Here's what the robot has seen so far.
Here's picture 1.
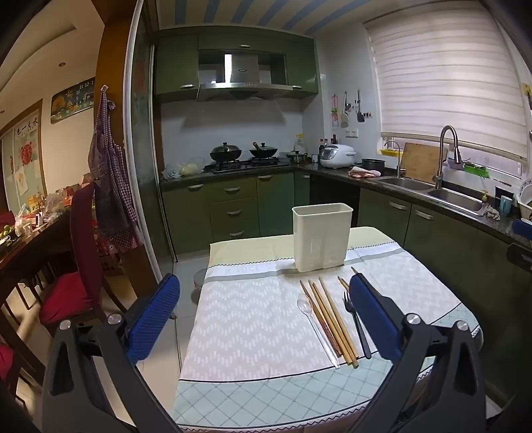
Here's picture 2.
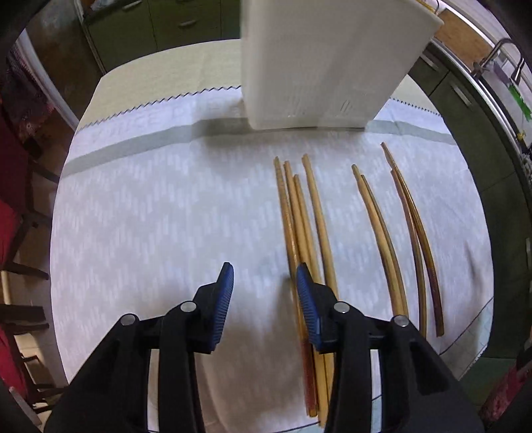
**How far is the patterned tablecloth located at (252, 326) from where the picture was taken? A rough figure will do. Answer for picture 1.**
roughly 0.4 meters

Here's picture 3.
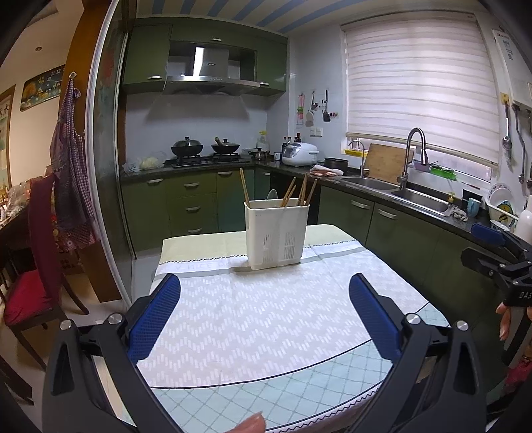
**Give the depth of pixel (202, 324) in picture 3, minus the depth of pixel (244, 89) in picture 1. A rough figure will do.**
-1.4 meters

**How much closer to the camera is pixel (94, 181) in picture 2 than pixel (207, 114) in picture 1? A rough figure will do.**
1.9 meters

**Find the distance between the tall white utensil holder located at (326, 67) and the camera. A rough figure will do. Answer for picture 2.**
roughly 0.1 meters

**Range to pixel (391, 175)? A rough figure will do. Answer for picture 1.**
roughly 1.4 meters

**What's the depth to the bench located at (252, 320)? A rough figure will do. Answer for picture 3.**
roughly 0.3 meters

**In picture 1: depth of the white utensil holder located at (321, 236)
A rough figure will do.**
roughly 0.5 meters

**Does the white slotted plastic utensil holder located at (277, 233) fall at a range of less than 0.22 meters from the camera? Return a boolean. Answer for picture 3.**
false

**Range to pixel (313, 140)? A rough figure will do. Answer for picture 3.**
roughly 2.0 meters

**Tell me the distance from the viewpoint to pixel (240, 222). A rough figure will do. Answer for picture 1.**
roughly 2.0 meters

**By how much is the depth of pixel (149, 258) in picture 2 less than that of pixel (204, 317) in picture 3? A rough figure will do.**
0.2 meters

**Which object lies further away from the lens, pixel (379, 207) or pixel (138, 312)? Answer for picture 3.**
pixel (379, 207)

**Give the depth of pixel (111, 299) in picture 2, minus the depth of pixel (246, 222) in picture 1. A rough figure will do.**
-1.9 meters

